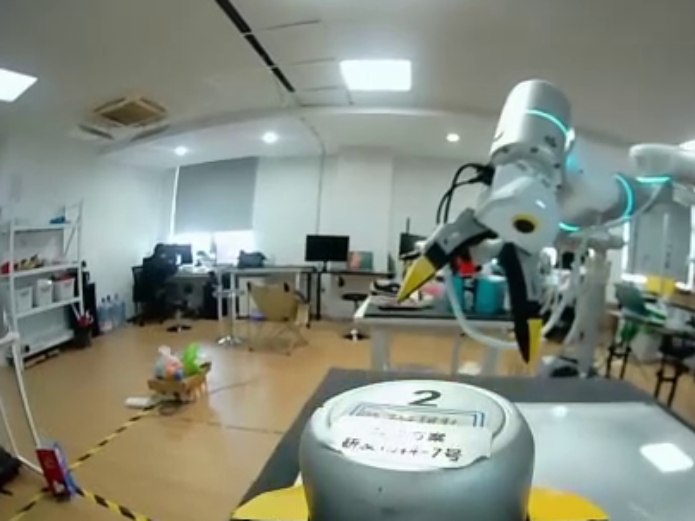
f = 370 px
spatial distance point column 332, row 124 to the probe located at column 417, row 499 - 4.49 m.
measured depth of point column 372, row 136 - 4.59 m.
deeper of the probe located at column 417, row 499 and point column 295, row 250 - Point column 295, row 250.
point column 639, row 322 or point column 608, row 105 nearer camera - Point column 639, row 322.
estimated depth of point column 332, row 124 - 4.21 m.
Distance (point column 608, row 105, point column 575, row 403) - 3.49 m.
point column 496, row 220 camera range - 0.35 m.
